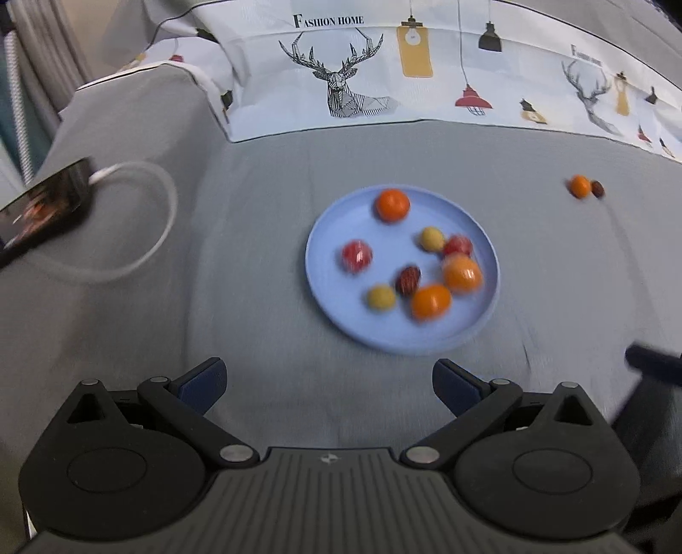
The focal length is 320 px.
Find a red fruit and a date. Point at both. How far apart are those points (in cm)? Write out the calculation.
Red fruit: pixel (458, 246), depth ≈ 30.5 cm
Date: pixel (408, 279), depth ≈ 29.2 cm
Offset in the image plane ≈ 6.8 cm
Depth offset = 30.5 − 29.2 = 1.3 cm
Total distance = √(offset in the image plane² + depth offset²) = √(6.8² + 1.3²) = 6.9 cm
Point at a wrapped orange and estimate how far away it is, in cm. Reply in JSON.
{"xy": [463, 273], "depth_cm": 28.2}
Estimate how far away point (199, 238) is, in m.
0.335
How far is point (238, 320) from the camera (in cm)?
29.8
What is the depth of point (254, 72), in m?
0.445
